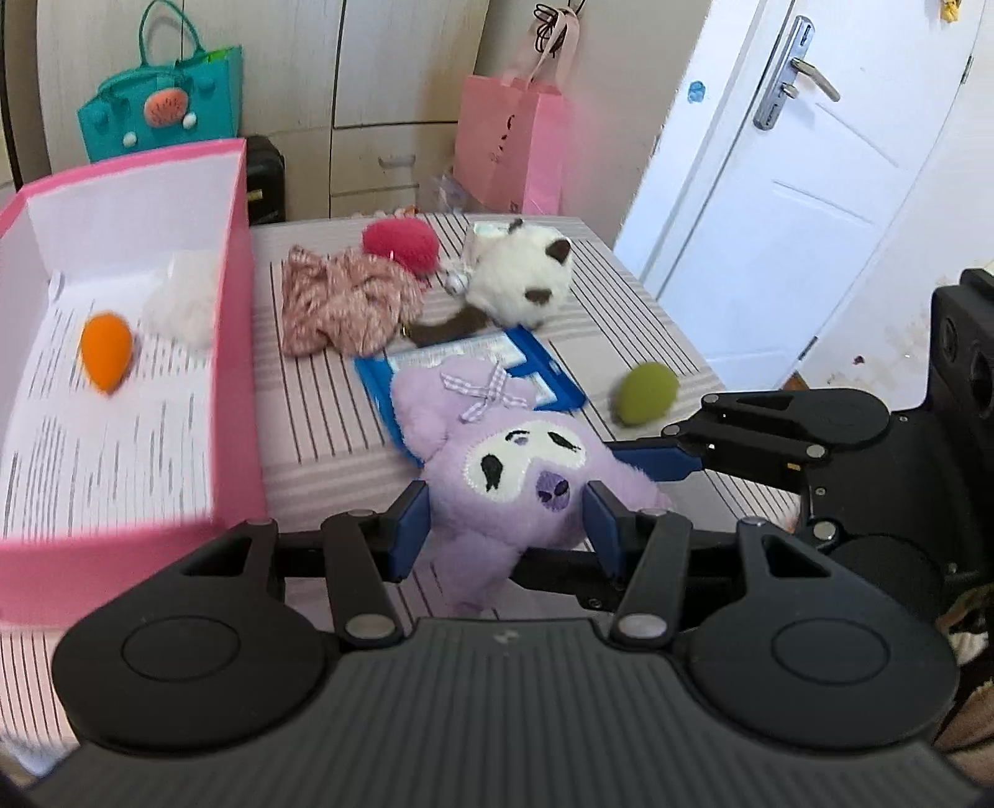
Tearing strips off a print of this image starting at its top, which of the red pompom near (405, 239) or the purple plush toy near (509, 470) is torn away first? the red pompom
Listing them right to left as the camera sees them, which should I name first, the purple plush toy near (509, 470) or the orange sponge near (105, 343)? the purple plush toy
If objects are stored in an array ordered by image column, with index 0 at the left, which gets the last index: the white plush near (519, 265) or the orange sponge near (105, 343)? the white plush
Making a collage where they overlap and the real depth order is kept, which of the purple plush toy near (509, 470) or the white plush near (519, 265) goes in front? the purple plush toy
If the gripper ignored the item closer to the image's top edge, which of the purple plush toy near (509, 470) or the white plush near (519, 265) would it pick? the purple plush toy
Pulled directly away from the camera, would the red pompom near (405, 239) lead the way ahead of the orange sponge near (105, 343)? yes
